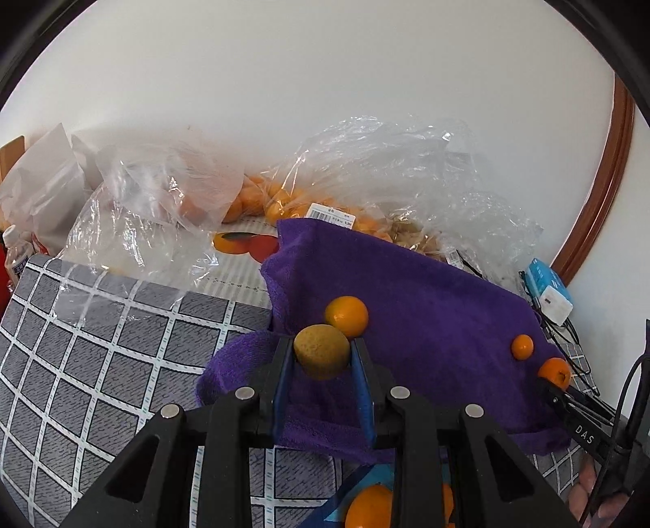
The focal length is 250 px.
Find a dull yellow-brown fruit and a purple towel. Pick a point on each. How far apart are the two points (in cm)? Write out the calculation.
Dull yellow-brown fruit: at (321, 349), depth ≈ 10.8 cm
Purple towel: at (443, 329), depth ≈ 23.1 cm
Difference in the image plane ≈ 12.6 cm
Depth difference = 23.1 − 10.8 = 12.3 cm
Distance = √(difference in the image plane² + depth difference²) = √(12.6² + 12.3²) = 17.6 cm
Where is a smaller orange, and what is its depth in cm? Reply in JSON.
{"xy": [522, 347], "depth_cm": 21.3}
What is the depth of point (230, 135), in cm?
30.9
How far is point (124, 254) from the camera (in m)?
0.172
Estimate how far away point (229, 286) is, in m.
0.209
